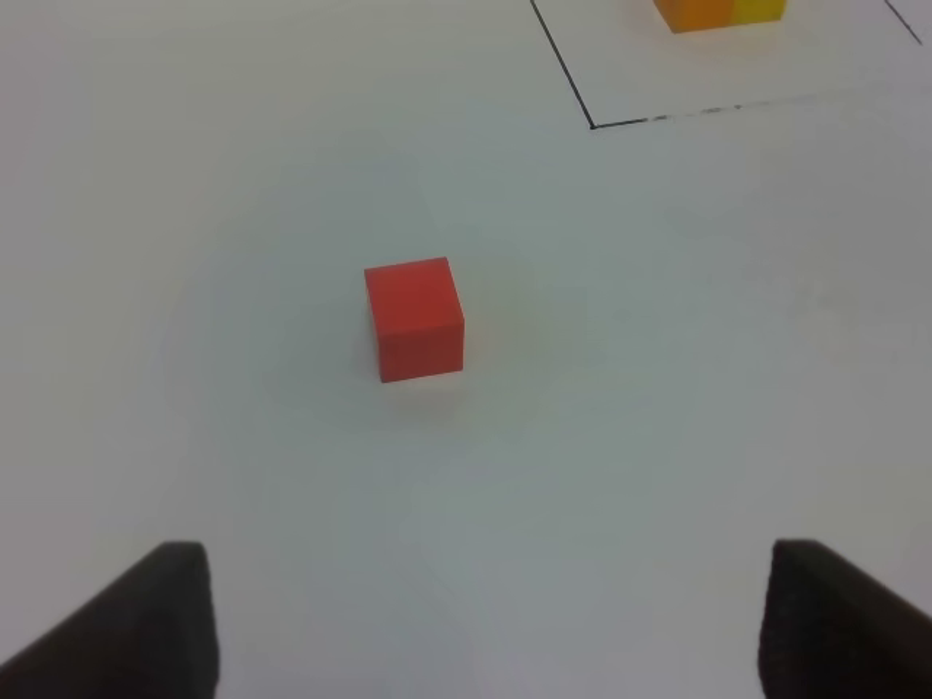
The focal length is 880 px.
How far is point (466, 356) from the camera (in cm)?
43.7
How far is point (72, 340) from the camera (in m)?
0.44
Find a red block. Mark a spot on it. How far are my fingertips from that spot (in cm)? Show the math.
Where the fingertips would meet: at (498, 570), depth ≈ 12.4 cm
Red block: at (412, 294), depth ≈ 40.8 cm
Ahead = object depth − fingertip depth = 40.8 − 12.4 = 28.4 cm
Right of the fingertips ≈ -3.2 cm
Down from the fingertips ≈ -5.8 cm
Total distance = √(ahead² + right² + down²) = √(28.4² + (-3.2)² + (-5.8)²) = 29.2 cm
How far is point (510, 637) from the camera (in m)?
0.35
